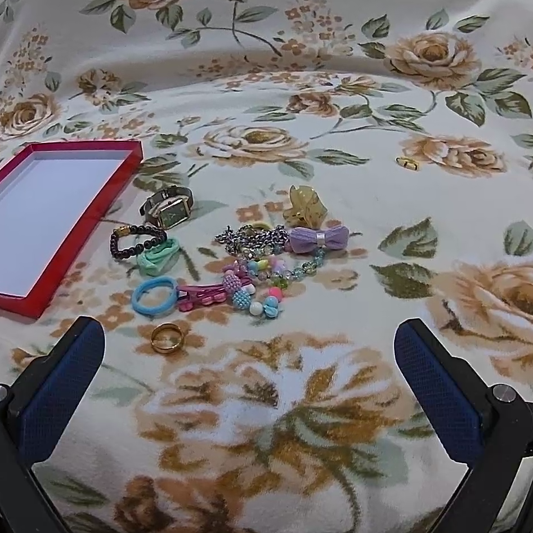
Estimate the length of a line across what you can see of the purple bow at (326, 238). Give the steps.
Physical size ≈ 4.9 cm
Edges: (289, 240), (348, 238)
Apparent size = sqrt((348 - 289)^2 + (240 - 238)^2) = 59 px
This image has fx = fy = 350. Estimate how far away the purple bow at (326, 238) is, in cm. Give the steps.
Distance from the camera = focal length * physical size / apparent size = 350 * 4.9 / 59 = 29.1 cm
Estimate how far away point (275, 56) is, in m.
0.608
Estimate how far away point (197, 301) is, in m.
0.250
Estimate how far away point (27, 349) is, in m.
0.219
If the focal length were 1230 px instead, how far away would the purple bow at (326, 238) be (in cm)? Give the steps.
Distance from the camera = focal length * physical size / apparent size = 1230 * 4.9 / 59 = 102.2 cm
